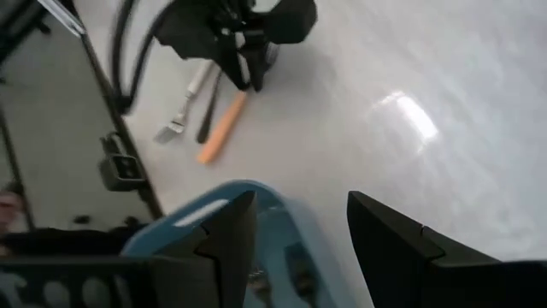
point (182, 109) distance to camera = 0.40 m
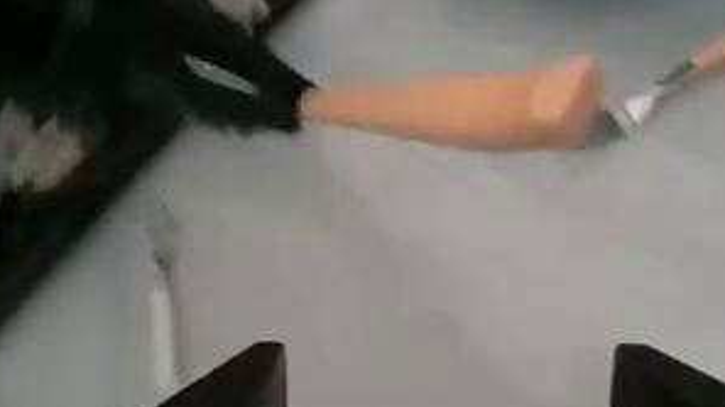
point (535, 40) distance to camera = 0.54 m
